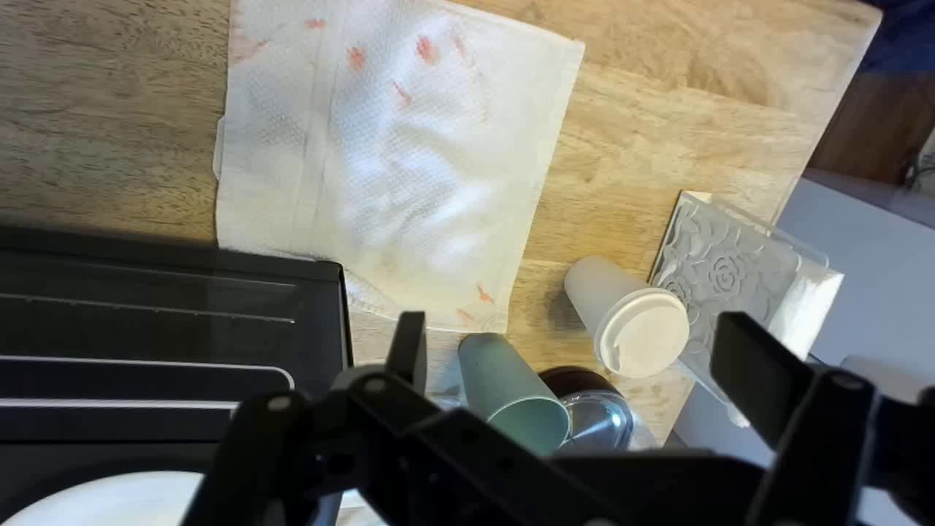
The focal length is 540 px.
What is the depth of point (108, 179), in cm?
39.8
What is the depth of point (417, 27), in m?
0.40
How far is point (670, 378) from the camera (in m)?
0.69
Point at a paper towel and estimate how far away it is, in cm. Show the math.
Position in the image: (397, 96)
Edge pixels: (226, 105), (539, 193)
Size in the image = √((539 - 226)² + (193 - 105)²) = 325 px
True size ≈ 26.7 cm
Distance = focal length · true size / size in the image = 540 · 26.7 / 325 = 44.4 cm
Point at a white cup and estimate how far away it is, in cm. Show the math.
Position in the image: (634, 316)
Edge pixels: (567, 293), (680, 351)
Size in the image = √((680 - 567)² + (351 - 293)²) = 127 px
True size ≈ 11.8 cm
Distance = focal length · true size / size in the image = 540 · 11.8 / 127 = 50.2 cm
